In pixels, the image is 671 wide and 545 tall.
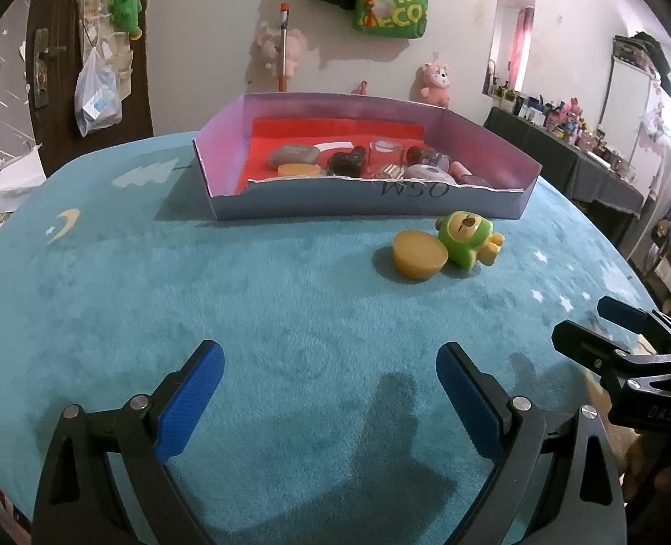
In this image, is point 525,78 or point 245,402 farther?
point 525,78

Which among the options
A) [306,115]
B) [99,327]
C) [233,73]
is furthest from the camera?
[233,73]

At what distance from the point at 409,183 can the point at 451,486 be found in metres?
0.189

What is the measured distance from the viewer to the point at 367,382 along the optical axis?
121 millimetres

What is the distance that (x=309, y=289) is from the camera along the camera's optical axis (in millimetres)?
159

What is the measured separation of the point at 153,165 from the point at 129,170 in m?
0.039

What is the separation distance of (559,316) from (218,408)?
0.754 feet

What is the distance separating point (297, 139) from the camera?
1.118ft

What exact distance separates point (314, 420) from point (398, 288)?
9.4 centimetres

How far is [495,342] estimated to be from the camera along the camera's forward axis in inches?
5.54

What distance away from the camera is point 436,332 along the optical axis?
0.144m

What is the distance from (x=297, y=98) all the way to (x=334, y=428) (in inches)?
14.72

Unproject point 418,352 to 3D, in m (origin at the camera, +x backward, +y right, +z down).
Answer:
(-0.134, 0.043, 0.042)

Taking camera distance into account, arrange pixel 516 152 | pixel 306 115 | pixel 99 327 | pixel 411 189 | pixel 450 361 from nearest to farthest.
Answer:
1. pixel 450 361
2. pixel 99 327
3. pixel 411 189
4. pixel 516 152
5. pixel 306 115

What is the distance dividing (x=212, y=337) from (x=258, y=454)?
0.064m

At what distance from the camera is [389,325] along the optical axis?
0.479ft

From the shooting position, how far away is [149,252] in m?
0.167

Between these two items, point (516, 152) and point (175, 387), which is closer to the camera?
point (175, 387)

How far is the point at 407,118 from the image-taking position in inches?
14.21

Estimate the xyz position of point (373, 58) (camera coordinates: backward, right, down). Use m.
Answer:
(-0.990, 0.182, -0.990)

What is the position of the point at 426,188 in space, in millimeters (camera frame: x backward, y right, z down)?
(-197, 70, -64)

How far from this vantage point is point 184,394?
74 millimetres

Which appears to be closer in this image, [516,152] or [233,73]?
[516,152]
